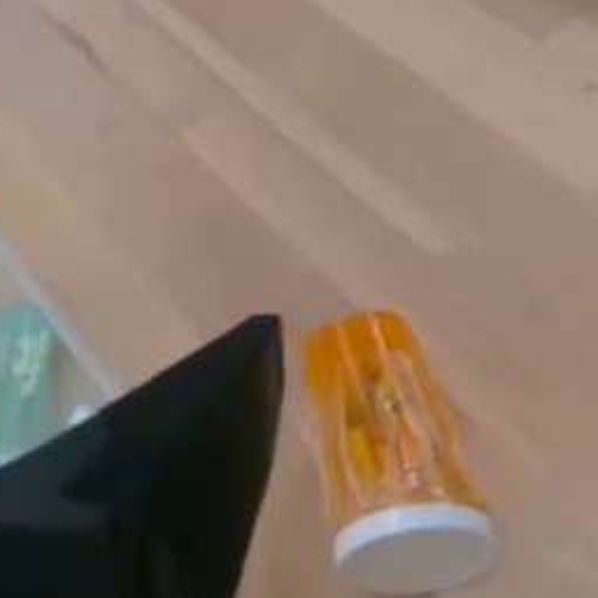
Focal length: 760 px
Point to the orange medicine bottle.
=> (382,438)
